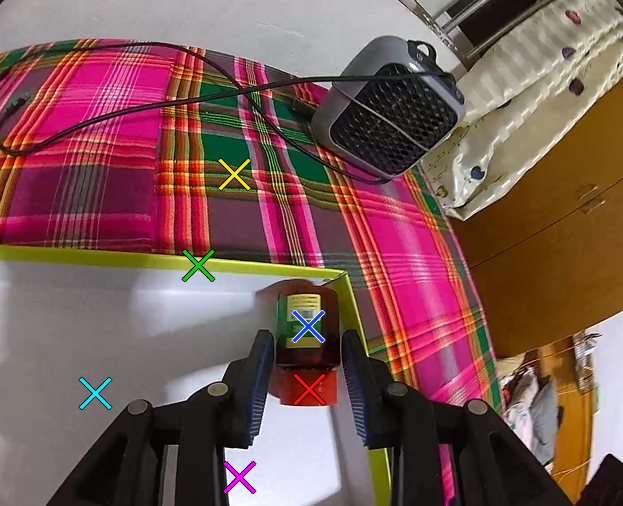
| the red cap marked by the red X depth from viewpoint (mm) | 109 |
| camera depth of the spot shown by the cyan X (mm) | 76 |
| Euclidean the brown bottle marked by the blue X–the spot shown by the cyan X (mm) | 102 |
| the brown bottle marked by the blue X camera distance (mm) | 113 |
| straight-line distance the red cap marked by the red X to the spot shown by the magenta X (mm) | 59 |
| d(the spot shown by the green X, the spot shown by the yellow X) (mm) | 93 |
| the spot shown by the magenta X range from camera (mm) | 92 |
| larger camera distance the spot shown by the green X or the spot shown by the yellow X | spot shown by the yellow X |
